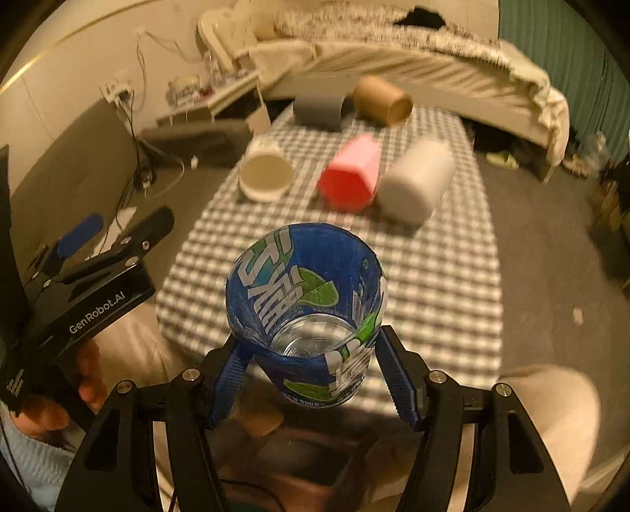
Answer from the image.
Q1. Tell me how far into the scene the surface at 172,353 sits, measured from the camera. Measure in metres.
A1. 0.230 metres

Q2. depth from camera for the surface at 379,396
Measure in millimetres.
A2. 180 millimetres

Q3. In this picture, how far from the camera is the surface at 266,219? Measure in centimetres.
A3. 29.8 centimetres

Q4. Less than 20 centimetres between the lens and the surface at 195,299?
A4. no

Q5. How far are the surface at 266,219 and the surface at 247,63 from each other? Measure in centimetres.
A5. 138.3 centimetres

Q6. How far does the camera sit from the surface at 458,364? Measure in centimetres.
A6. 18.1 centimetres

